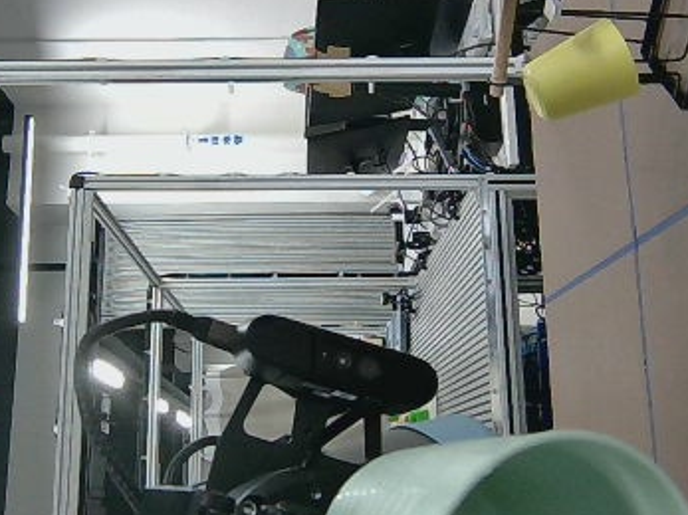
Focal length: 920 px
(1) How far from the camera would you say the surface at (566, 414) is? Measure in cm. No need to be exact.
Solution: The camera is 133 cm from the surface at (566, 414).
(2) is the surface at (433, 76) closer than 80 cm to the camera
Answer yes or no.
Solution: no
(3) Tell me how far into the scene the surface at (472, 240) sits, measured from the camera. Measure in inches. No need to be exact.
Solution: It's 89 in away.
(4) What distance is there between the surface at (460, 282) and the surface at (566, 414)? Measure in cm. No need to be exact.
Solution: Around 111 cm, point to point.
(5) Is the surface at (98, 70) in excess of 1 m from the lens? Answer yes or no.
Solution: yes
